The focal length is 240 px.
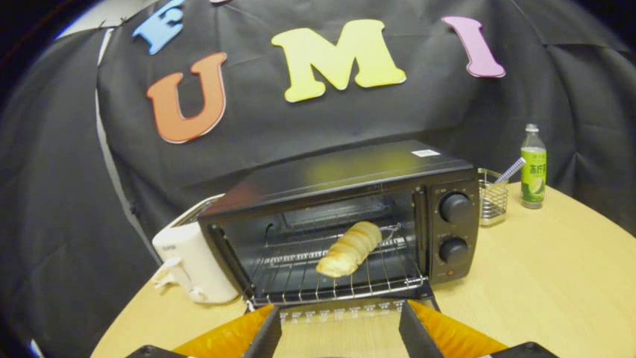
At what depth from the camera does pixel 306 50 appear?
2.066 feet

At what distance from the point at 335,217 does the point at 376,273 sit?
183 mm

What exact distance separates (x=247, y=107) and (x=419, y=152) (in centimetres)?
51.9

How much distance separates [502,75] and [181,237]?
928 millimetres

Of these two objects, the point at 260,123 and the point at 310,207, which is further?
the point at 260,123

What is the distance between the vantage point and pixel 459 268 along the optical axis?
9.22 inches

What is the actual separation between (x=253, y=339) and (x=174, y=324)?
0.366 metres

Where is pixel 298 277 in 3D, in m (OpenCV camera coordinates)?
(-0.029, 0.155, 0.311)

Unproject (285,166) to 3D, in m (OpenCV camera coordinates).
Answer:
(-0.056, -0.026, 0.424)

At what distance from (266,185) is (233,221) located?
7.9cm

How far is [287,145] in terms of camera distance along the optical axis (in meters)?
0.643

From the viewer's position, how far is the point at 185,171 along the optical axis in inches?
27.01

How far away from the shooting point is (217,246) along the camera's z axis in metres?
0.265

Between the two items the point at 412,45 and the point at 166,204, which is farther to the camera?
the point at 166,204

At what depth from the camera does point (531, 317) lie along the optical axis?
14.6cm

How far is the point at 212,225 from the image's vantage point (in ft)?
0.849

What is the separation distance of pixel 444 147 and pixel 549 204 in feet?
1.100

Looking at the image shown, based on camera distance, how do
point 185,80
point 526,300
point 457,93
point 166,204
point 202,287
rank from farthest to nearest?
1. point 166,204
2. point 185,80
3. point 457,93
4. point 202,287
5. point 526,300

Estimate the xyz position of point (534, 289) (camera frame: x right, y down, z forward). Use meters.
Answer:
(0.271, 0.141, 0.181)

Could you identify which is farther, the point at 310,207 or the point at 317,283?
the point at 317,283

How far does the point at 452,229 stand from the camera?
0.223 m

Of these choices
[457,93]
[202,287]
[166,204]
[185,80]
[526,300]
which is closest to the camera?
[526,300]

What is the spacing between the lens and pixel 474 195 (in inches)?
8.27
